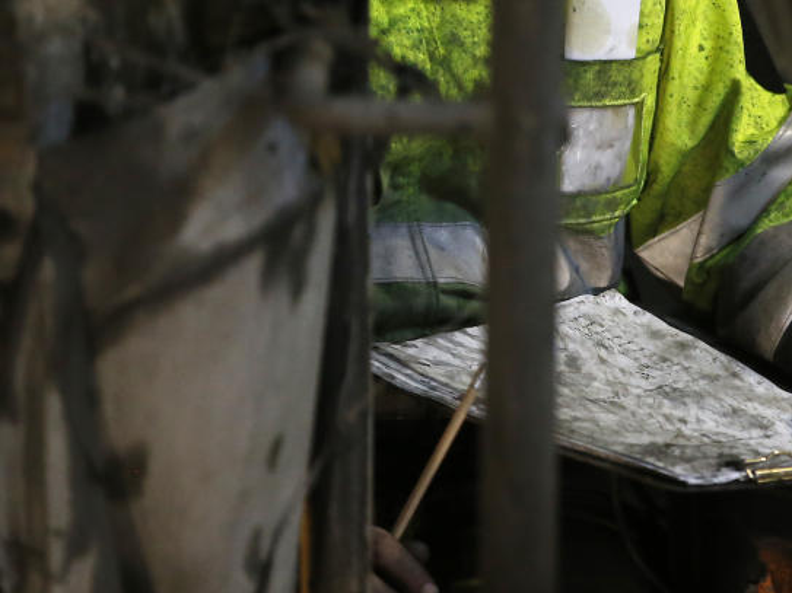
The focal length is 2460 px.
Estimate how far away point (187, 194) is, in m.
1.166
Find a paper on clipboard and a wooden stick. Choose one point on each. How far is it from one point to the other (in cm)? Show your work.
Paper on clipboard: at (639, 395), depth: about 154.9 cm
Wooden stick: at (438, 453), depth: about 142.5 cm
Difference across the image: about 11.8 cm
Depth difference = 154.9 - 142.5 = 12.4 cm
Total distance = sqrt(difference across the image^2 + depth difference^2) = sqrt(11.8^2 + 12.4^2) = 17.1 cm
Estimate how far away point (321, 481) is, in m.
1.267
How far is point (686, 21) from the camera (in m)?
1.781
